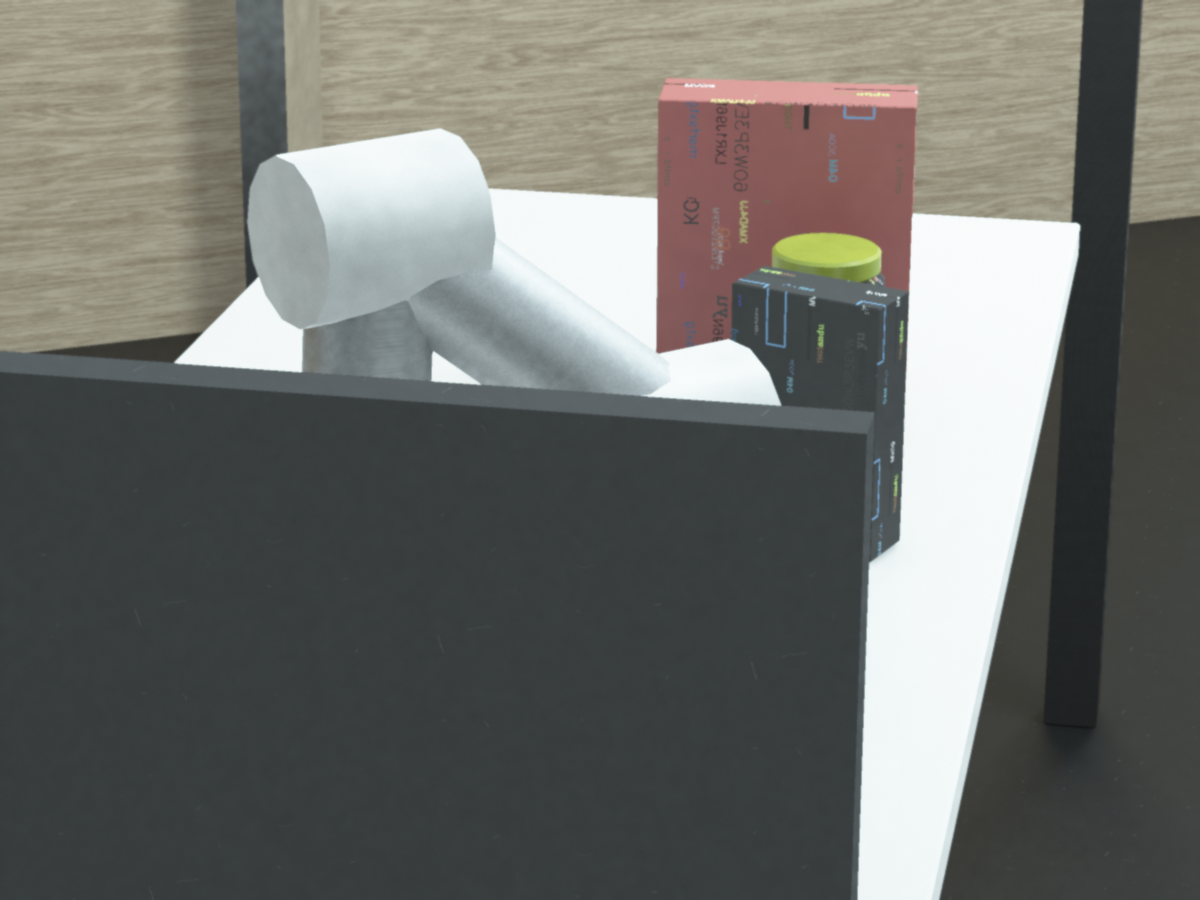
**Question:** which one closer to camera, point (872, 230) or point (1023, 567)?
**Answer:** point (872, 230)

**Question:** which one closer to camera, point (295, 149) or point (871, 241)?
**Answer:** point (871, 241)

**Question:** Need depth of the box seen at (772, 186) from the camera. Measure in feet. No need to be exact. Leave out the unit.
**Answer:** 7

